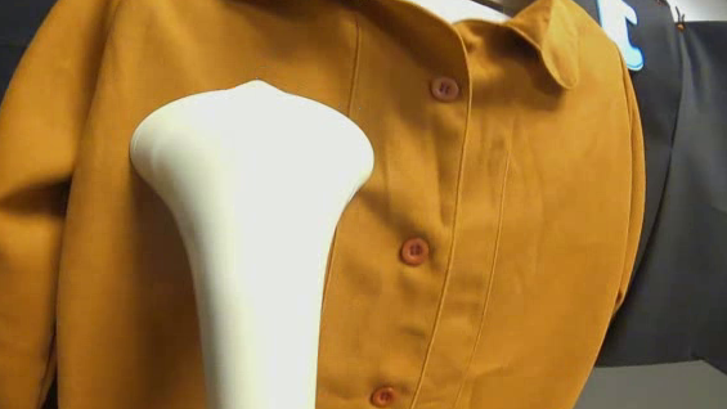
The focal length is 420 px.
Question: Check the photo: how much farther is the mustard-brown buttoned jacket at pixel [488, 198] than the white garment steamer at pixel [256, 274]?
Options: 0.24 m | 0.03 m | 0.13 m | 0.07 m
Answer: 0.13 m

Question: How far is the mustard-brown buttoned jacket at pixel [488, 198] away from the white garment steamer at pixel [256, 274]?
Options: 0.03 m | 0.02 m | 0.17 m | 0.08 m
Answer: 0.17 m

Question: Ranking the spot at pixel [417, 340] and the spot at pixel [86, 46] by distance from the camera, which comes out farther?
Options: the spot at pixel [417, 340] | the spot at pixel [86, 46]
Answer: the spot at pixel [417, 340]

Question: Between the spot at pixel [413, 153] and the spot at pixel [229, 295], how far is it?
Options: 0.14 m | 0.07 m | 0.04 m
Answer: 0.14 m

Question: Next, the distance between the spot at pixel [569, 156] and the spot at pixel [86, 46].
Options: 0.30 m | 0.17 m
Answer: 0.30 m

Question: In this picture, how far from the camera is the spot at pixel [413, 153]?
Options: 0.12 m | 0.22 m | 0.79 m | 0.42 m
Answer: 0.22 m

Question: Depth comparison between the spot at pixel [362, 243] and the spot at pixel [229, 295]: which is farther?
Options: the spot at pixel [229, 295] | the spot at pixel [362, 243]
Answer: the spot at pixel [362, 243]

